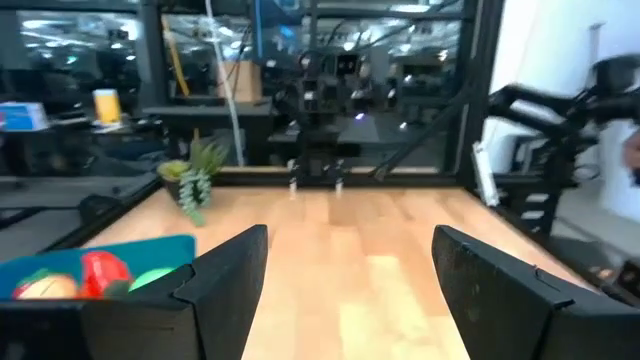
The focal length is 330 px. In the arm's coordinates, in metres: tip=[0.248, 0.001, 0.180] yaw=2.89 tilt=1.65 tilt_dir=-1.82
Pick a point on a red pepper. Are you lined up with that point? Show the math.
Red pepper: pixel (107, 278)
Going straight down, the gripper lands: below the picture
Error right in the picture ≈ -0.221 m
Error up in the picture ≈ 0.179 m
Picture right, in the arm's axes = (cos(yaw), sin(yaw)) = (cos(2.89), sin(2.89)) = (-0.969, 0.249)
Picture up, in the arm's axes = (-sin(yaw), cos(yaw)) = (-0.249, -0.969)
Move = error right × picture right + error up × picture up = -0.221 × (-0.969, 0.249) + 0.179 × (-0.249, -0.969) = (0.170, -0.228) m
Target = tip + move = (0.248, 0.001) + (0.170, -0.228) = (0.418, -0.227) m
Distance to move = √(0.170² + (-0.228)²) = 0.284 m
Lined up (within 0.02 m)? 0.284 ≥ 0.02, so no
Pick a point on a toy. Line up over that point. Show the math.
Toy: pixel (45, 285)
Going straight down, the gripper lands: below the picture
Error right in the picture ≈ -0.255 m
Error up in the picture ≈ 0.147 m
Picture right, in the arm's axes = (cos(yaw), sin(yaw)) = (cos(2.89), sin(2.89)) = (-0.969, 0.249)
Picture up, in the arm's axes = (-sin(yaw), cos(yaw)) = (-0.249, -0.969)
Move = error right × picture right + error up × picture up = -0.255 × (-0.969, 0.249) + 0.147 × (-0.249, -0.969) = (0.210, -0.206) m
Target = tip + move = (0.248, 0.001) + (0.210, -0.206) = (0.458, -0.205) m
Distance to move = √(0.210² + (-0.206)²) = 0.294 m
Lined up before moving (within 0.02 m)? 0.294 ≥ 0.02, so no
